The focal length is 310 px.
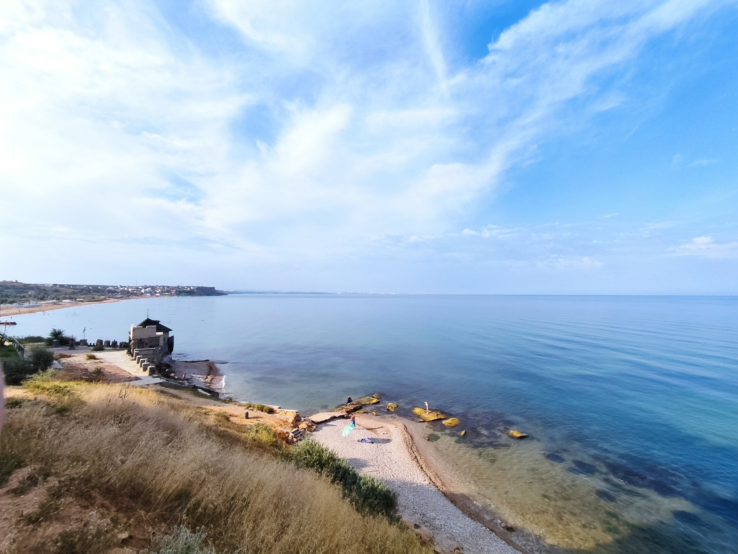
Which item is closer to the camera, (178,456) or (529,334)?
(178,456)

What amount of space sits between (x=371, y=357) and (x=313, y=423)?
24219mm

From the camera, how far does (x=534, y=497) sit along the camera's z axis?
605 inches

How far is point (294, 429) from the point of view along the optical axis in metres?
19.9

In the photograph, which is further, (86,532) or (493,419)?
(493,419)

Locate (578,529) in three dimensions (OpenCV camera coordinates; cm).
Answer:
(877, 1059, 1320)

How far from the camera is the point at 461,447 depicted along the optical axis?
811 inches

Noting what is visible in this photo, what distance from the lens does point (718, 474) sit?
17.8m

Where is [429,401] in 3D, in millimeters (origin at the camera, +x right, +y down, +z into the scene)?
(5575, 11487, 29000)

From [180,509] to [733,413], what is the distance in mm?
39265

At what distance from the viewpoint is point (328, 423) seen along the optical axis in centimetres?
2369

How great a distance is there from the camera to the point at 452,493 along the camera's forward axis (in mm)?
15742

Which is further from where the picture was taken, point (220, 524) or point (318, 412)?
point (318, 412)

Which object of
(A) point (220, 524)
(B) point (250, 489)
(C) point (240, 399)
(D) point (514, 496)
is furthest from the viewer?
(C) point (240, 399)

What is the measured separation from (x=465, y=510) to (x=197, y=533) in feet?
44.1

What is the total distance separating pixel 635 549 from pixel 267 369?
3649 cm

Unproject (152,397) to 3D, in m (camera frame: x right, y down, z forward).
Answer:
(-9.76, 5.44, 14.16)

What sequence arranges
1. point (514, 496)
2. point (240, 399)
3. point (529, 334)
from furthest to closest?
point (529, 334), point (240, 399), point (514, 496)

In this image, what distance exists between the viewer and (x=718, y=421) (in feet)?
79.7

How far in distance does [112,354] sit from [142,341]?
5075 mm

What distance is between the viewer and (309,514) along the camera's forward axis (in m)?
6.66

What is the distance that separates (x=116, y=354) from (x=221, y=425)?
29799 mm

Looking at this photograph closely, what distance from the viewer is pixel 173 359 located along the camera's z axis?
42.3 metres
